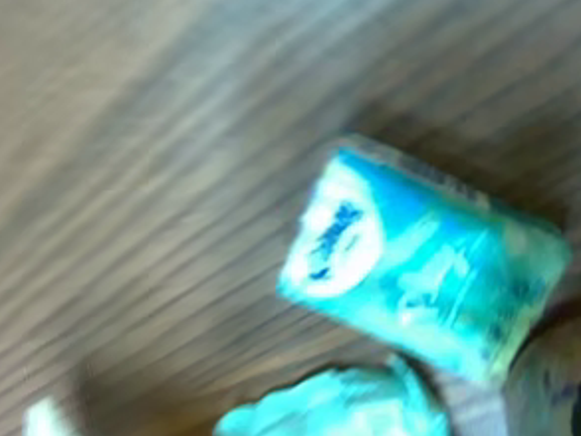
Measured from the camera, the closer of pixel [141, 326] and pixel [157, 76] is pixel [157, 76].
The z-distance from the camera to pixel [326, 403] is 23.2 cm.
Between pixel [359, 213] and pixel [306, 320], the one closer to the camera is pixel [359, 213].
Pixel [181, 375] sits 25.9 cm from the camera.
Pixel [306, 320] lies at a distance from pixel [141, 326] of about 6.7 cm.
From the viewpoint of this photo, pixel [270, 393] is 25.2 cm away.
